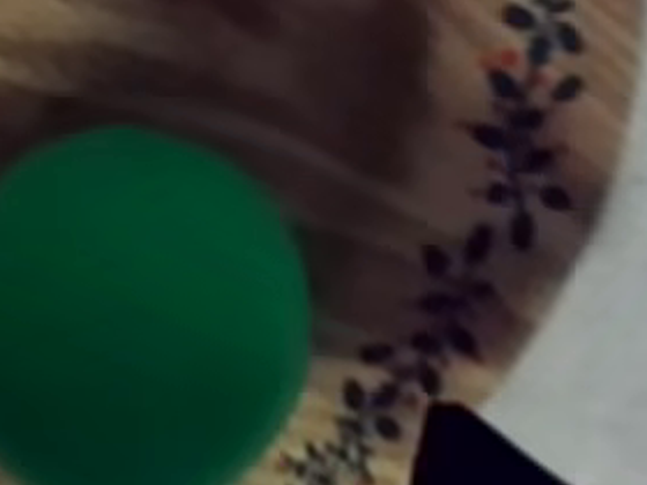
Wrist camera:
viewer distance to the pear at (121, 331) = 4.9 inches
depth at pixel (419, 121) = 6.7 inches
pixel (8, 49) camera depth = 6.0 inches
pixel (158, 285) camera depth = 4.9 inches
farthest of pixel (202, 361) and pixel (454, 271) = pixel (454, 271)
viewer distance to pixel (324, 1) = 6.3 inches
